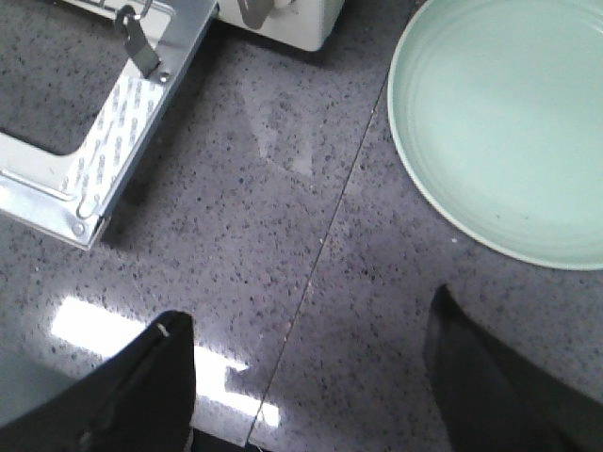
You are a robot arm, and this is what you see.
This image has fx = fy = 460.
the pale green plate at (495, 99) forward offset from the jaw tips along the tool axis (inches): 8.1
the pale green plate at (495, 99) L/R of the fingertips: right
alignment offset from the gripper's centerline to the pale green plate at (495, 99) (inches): right by 4.7; up by 1.4
